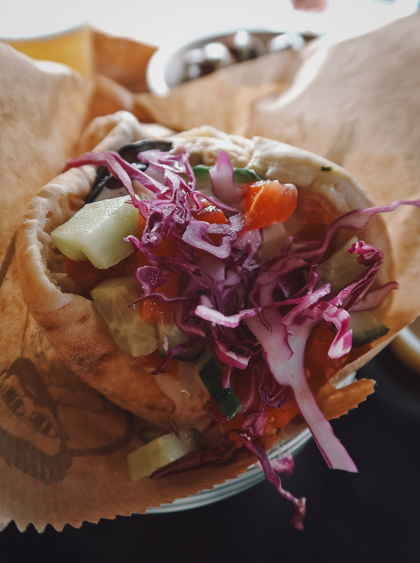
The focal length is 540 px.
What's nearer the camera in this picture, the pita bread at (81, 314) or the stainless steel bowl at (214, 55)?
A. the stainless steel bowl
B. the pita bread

B. the pita bread

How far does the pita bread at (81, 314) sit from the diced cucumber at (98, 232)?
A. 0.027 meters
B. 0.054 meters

A. 0.027 meters

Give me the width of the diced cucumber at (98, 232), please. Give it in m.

0.020 meters

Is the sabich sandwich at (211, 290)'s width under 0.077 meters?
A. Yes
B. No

B. No

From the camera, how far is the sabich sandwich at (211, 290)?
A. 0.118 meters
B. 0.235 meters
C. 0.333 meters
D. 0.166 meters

D. 0.166 meters

